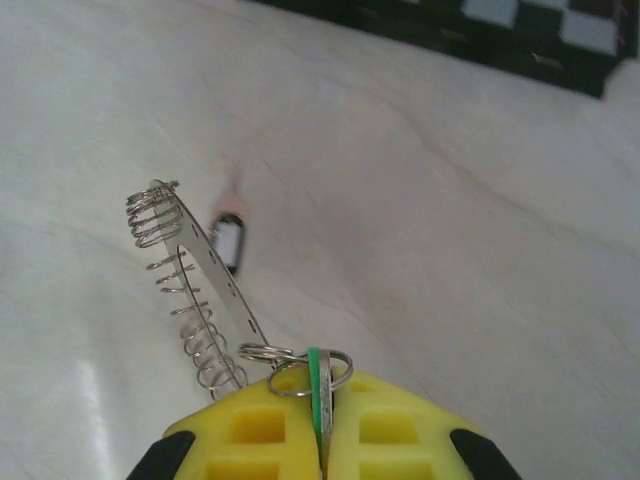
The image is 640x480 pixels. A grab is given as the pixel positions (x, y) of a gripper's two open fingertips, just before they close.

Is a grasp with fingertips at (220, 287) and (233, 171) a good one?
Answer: No

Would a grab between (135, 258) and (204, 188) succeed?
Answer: Yes

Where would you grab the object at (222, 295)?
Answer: [[161, 277], [229, 240]]

